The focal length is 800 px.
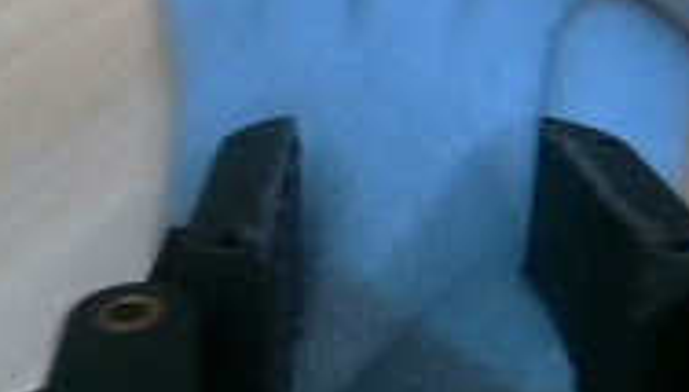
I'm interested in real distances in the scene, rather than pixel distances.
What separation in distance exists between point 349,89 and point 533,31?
0.081 ft

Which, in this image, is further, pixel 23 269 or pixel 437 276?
pixel 23 269

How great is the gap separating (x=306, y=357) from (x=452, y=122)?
33 millimetres

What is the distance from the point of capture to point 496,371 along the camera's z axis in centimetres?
9.2

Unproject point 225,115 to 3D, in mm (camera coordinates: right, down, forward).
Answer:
(-16, -11, 104)

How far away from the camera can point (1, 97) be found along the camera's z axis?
0.13m

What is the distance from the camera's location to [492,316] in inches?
3.69

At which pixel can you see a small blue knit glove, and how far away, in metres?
(404, 64), 0.101 metres

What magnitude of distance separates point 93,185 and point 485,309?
0.07 m

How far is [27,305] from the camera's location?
12.2 centimetres

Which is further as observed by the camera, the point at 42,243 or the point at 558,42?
the point at 42,243

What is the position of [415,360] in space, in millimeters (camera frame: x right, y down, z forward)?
(8, 19, 92)

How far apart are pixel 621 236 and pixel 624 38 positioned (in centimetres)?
3.4

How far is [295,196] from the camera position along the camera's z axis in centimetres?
9.3

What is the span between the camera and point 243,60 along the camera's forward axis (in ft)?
0.35

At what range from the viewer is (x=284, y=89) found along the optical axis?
103 mm

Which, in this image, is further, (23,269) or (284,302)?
(23,269)

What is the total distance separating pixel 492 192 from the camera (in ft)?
0.32
